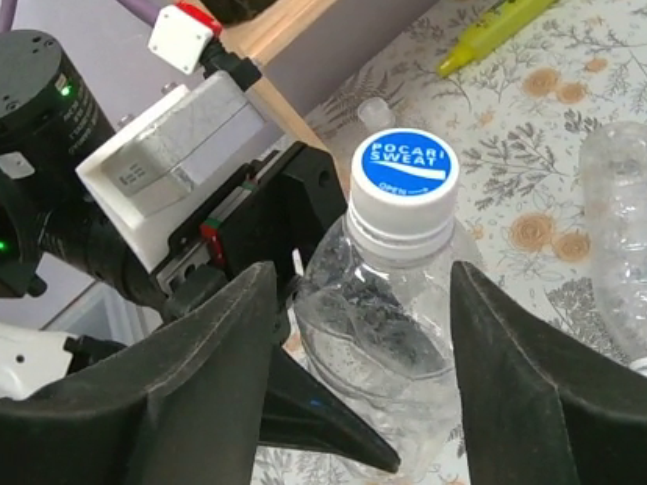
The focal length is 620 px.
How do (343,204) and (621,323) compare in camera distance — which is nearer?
(343,204)

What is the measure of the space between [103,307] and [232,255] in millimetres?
647

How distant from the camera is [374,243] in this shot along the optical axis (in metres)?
0.171

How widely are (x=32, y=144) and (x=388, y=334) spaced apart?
15.1 centimetres

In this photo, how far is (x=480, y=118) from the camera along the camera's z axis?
62.8 centimetres

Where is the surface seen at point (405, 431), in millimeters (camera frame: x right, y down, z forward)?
(33, 76, 251)

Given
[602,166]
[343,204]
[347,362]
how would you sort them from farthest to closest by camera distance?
[602,166]
[343,204]
[347,362]

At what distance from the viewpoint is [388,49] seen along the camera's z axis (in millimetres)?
785

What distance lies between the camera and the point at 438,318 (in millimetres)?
187

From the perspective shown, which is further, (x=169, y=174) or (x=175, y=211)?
(x=175, y=211)

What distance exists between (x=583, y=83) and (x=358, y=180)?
503mm

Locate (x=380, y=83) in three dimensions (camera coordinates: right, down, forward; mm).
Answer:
(72, -198, 754)

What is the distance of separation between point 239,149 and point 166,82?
0.589 metres

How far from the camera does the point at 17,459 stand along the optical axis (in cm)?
4.9

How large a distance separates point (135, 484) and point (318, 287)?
0.469 feet

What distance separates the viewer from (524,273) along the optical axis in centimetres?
50.7

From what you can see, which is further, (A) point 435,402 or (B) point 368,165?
(A) point 435,402

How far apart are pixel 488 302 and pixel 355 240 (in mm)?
72

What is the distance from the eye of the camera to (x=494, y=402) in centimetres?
9.6

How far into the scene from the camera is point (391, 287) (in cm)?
18.3

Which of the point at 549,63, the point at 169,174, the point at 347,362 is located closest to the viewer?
the point at 169,174

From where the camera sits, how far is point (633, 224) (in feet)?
1.404

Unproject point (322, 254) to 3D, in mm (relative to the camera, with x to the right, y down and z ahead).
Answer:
(0, 4, 203)
